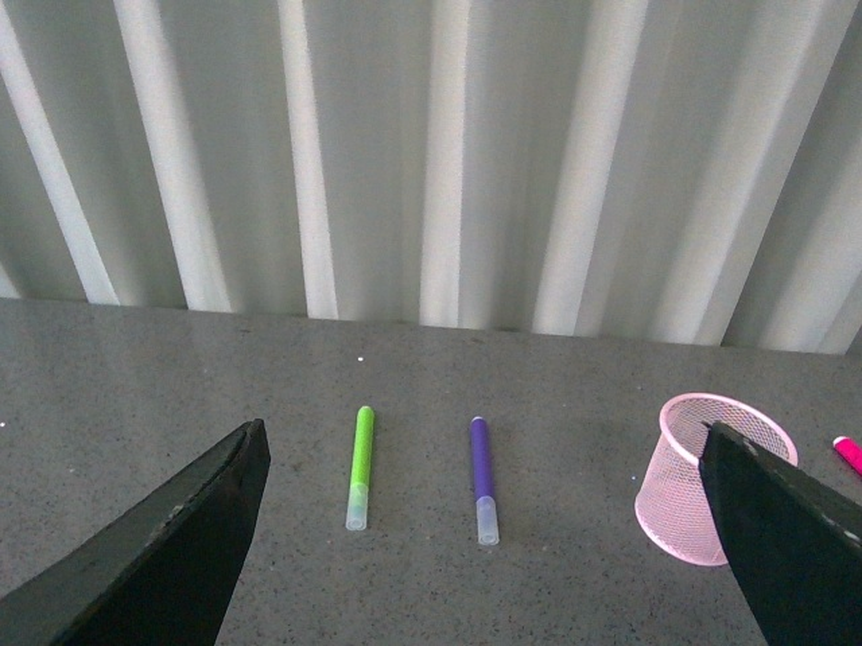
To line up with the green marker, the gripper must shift left.
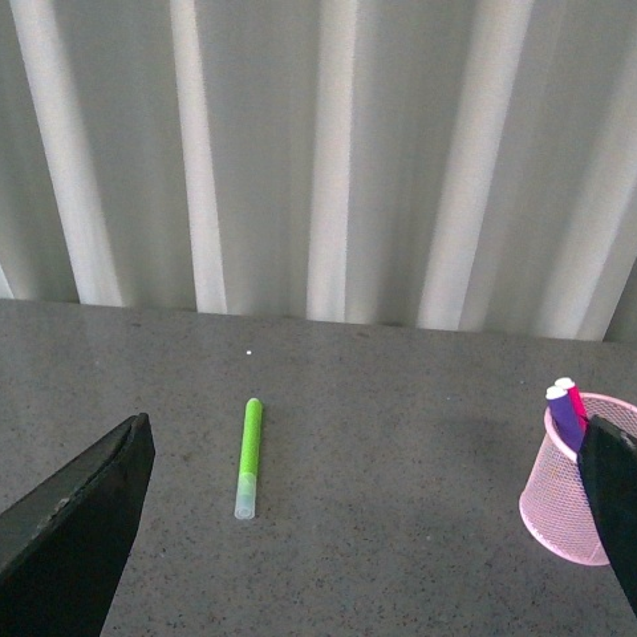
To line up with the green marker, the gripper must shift left.
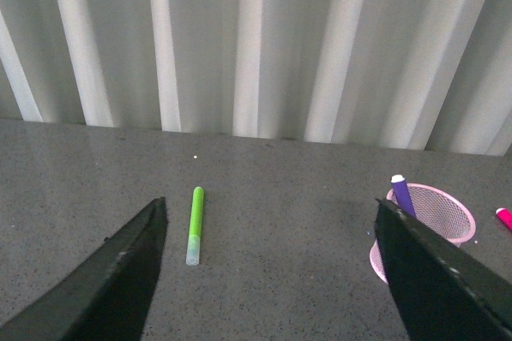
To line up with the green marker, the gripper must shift left.
